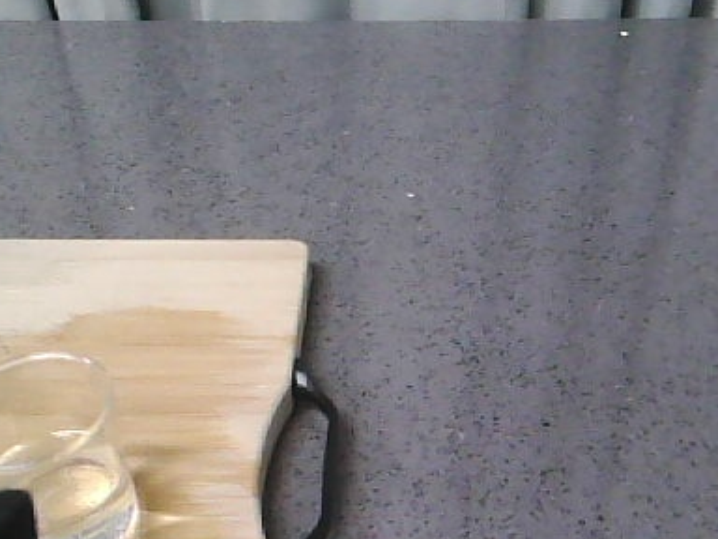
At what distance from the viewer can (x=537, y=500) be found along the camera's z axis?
340 mm

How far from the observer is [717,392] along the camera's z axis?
1.251ft

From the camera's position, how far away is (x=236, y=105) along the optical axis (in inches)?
23.72

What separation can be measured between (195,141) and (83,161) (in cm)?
6.6

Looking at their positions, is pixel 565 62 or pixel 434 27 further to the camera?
pixel 434 27

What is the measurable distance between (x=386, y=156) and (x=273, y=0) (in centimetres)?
22.4

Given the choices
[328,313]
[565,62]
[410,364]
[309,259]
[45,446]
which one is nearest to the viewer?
[45,446]

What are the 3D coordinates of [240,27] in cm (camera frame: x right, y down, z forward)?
(-8.9, -18.2, 70.4)

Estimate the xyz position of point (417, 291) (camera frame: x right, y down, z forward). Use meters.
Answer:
(0.029, 0.010, 0.445)

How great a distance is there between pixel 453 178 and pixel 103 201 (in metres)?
0.196

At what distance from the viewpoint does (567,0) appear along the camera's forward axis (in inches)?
27.32

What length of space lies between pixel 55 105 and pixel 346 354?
0.312 m

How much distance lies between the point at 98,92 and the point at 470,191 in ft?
0.883

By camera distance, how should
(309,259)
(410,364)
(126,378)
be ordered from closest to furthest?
(126,378) → (410,364) → (309,259)

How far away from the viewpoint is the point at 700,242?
468mm

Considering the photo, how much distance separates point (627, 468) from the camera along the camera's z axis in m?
0.350

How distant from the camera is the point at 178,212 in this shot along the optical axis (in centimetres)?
50.7

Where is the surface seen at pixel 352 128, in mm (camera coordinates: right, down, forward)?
(-4, -88, 576)

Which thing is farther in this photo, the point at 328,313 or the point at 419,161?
the point at 419,161

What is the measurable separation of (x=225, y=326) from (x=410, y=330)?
0.085 metres

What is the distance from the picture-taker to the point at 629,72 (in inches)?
24.71

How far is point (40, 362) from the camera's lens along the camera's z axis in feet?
0.981

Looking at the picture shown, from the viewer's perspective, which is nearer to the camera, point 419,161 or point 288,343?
point 288,343
